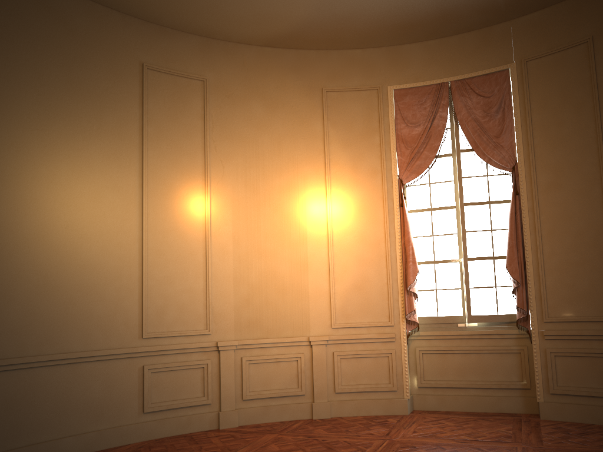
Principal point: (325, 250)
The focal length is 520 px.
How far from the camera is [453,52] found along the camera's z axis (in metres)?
6.00

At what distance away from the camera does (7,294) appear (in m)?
4.22

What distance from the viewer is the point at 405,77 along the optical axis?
242 inches

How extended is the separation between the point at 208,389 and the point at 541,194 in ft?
13.1

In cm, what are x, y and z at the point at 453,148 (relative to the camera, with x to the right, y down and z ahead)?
(149, -119, 608)

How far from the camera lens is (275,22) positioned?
560cm

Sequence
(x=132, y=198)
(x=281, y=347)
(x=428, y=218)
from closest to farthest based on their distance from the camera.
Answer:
(x=132, y=198) < (x=281, y=347) < (x=428, y=218)

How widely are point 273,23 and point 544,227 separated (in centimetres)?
359

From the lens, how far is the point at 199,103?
5721 millimetres

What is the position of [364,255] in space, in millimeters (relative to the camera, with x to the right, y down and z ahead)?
(448, 64, 5967)

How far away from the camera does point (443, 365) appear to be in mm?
5916

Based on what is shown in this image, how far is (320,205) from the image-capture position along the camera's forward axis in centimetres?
602

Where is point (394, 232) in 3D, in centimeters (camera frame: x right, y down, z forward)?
(79, -20, 597)

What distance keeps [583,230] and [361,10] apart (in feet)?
10.4

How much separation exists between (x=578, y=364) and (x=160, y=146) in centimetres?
474

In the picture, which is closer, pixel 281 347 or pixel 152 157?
pixel 152 157

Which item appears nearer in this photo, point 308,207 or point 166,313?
point 166,313

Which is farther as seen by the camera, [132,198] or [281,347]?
[281,347]

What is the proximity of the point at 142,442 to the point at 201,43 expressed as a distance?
4227 millimetres

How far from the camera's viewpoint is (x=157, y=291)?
17.2ft

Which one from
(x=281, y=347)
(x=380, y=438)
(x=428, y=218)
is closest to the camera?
(x=380, y=438)

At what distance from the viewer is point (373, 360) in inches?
230

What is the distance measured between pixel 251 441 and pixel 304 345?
50.8 inches
